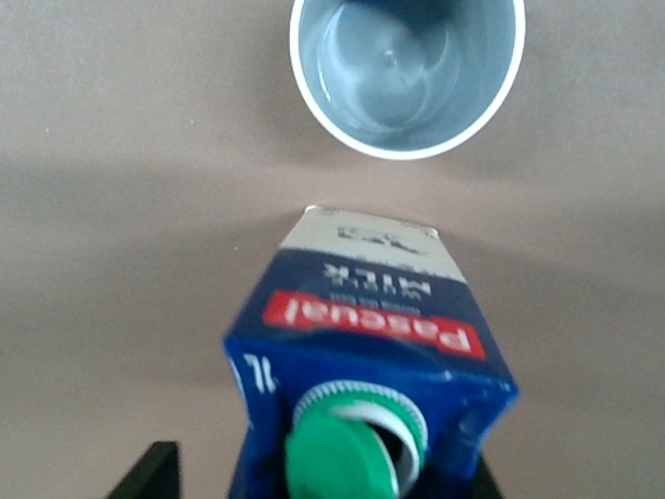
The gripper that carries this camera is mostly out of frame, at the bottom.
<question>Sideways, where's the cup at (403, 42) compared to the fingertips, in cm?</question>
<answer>I'd say 3.7 cm right.</answer>
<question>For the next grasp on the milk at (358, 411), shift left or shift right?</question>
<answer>Should be right.</answer>
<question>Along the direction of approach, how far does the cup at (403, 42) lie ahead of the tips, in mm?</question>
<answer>The cup at (403, 42) is 124 mm ahead.</answer>
